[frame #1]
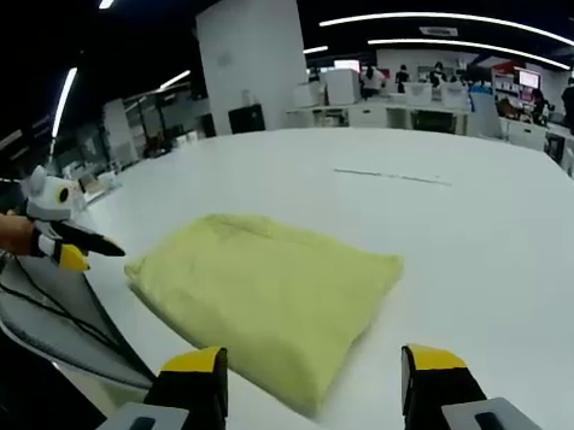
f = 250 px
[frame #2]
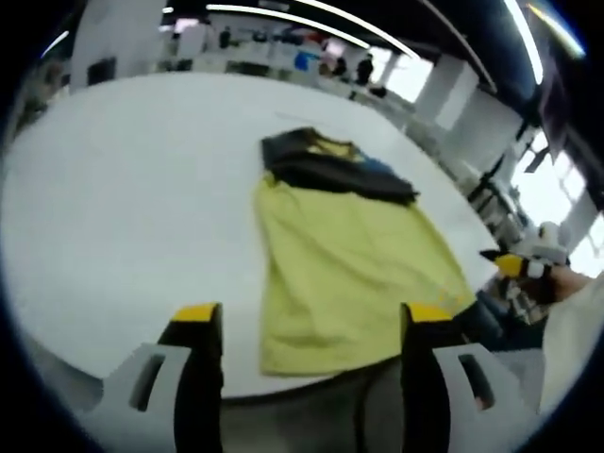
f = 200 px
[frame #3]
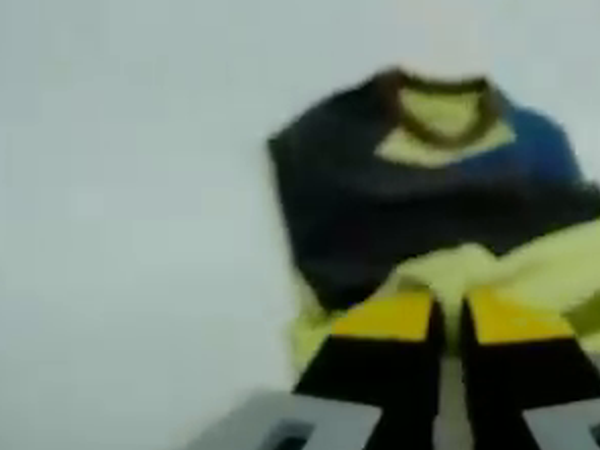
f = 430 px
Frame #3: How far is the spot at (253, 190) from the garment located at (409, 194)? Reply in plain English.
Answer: Best guess: 11.5 cm.
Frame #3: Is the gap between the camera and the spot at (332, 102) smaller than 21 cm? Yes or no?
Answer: no
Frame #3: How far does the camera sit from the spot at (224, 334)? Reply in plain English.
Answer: Looks like 27.2 cm.
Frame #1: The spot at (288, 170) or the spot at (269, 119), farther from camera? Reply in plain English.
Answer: That would be the spot at (269, 119).
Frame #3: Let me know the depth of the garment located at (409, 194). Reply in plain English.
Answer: 31.3 cm.
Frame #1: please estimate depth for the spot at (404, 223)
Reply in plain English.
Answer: Estimated at 37.1 cm.
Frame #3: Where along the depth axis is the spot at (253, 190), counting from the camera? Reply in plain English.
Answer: About 31.4 cm.
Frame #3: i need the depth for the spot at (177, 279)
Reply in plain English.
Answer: I'd estimate 27.8 cm.
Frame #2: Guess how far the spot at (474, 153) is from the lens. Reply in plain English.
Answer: Looks like 343.2 cm.
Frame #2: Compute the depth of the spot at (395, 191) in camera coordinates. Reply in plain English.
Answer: Its depth is about 35.9 cm.
